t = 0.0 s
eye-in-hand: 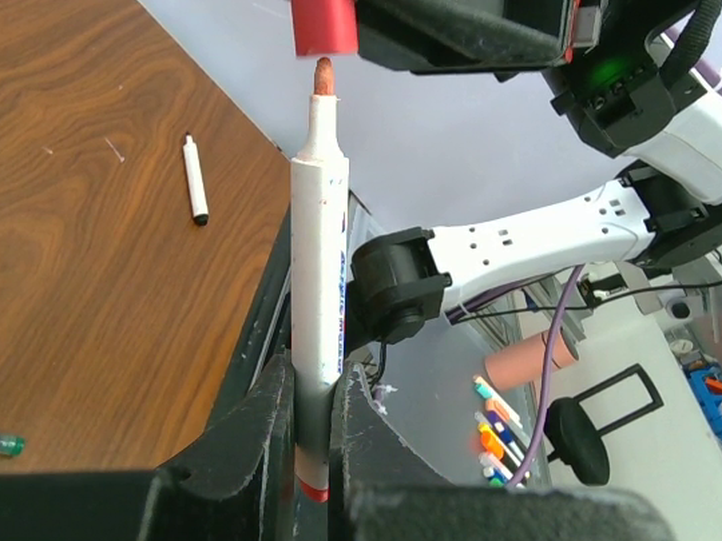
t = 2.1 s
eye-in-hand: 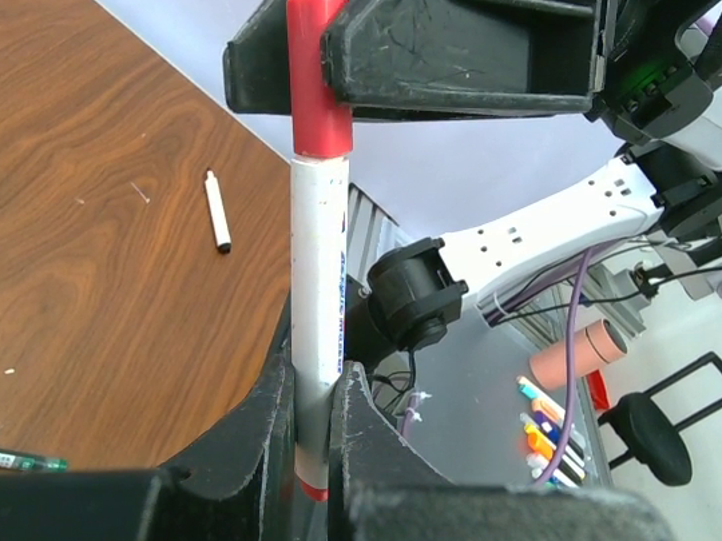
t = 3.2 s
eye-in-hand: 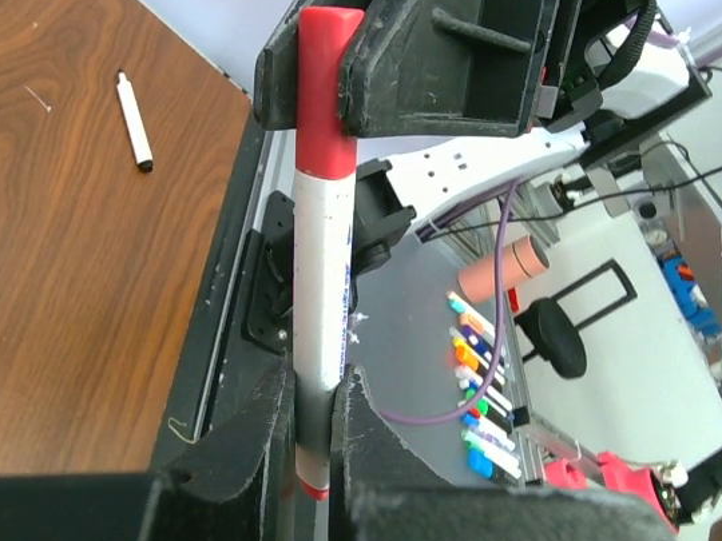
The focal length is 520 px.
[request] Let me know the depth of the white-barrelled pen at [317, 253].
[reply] Along the camera's viewing axis, the white-barrelled pen at [317, 253] is 10.9 cm out.
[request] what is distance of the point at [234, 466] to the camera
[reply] The estimated depth of the point at [234, 466] from the camera is 8.2 cm.
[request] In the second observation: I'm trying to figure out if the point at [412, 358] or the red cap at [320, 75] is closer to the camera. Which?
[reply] Depth-wise, of the point at [412, 358] and the red cap at [320, 75], the nearer is the red cap at [320, 75].
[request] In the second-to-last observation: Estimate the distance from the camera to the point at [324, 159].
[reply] Measured from the camera, the point at [324, 159] is 10.5 cm away.
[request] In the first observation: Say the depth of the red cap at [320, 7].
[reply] The estimated depth of the red cap at [320, 7] from the camera is 9.8 cm.
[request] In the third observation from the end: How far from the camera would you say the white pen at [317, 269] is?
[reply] The camera sees the white pen at [317, 269] at a depth of 11.5 cm.
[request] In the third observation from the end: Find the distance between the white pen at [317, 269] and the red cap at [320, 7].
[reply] The real-world distance between the white pen at [317, 269] and the red cap at [320, 7] is approximately 5.2 cm.
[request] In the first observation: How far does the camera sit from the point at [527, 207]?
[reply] The camera is separated from the point at [527, 207] by 76.1 cm.
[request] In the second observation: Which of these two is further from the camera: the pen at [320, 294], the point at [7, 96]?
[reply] In terms of distance to the camera, between the pen at [320, 294] and the point at [7, 96] the larger belongs to the point at [7, 96].
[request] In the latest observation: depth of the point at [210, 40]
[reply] The point at [210, 40] lies at roughly 65.9 cm from the camera.
